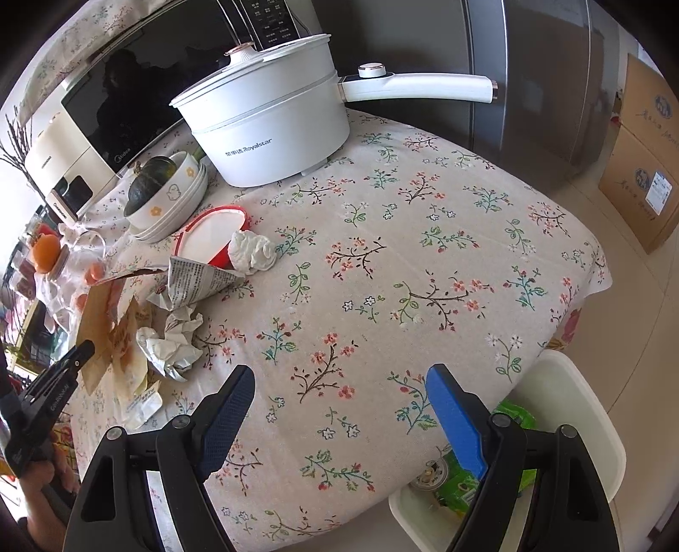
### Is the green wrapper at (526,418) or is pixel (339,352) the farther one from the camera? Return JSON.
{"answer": "green wrapper at (526,418)"}

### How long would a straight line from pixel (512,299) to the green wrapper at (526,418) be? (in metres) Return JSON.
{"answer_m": 0.208}

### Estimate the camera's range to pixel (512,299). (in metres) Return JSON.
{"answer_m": 0.180}

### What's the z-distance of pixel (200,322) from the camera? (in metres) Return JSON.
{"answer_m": 0.237}

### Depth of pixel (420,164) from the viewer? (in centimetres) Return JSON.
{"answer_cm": 28.3}

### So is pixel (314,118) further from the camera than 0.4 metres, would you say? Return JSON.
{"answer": false}

